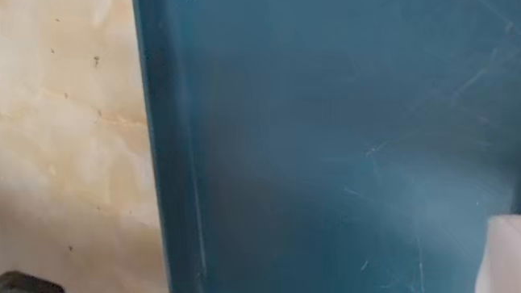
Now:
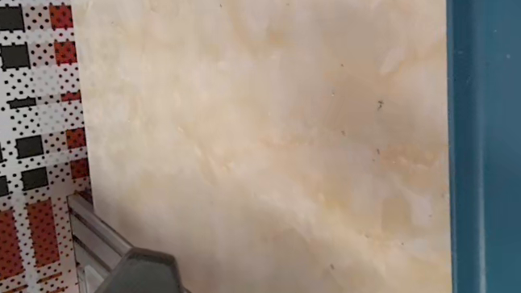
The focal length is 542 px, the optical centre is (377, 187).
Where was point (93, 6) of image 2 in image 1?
out of view
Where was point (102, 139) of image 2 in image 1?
out of view
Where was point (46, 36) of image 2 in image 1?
out of view
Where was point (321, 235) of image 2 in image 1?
[56, 212]
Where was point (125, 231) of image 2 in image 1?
out of view
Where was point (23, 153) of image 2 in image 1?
out of view
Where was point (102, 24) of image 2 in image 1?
out of view
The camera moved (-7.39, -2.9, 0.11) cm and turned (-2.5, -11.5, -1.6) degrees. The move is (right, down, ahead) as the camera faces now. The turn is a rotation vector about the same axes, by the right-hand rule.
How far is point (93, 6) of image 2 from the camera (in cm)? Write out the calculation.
In image 1: out of view, so can't triangulate
Depth by eye ~ 41.6 cm
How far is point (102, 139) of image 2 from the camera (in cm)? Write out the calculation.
In image 1: out of view, so can't triangulate
Depth by eye ~ 46.0 cm
